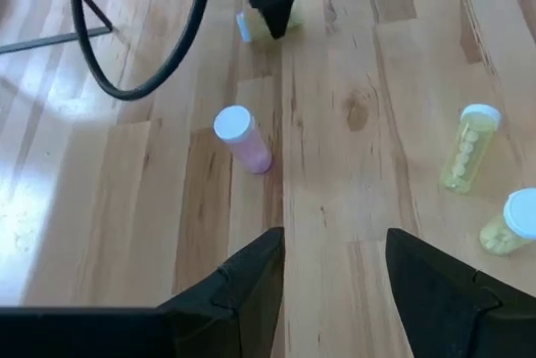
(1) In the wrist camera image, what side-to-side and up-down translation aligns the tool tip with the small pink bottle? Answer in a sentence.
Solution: The horizontal and vertical correction to target the small pink bottle is 2.4 inches to the left and 0.7 inches up.
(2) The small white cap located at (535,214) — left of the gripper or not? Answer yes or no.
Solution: no
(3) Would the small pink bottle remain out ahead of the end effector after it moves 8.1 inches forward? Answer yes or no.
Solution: no
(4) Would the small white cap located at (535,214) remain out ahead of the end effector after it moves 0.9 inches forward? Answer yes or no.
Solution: yes
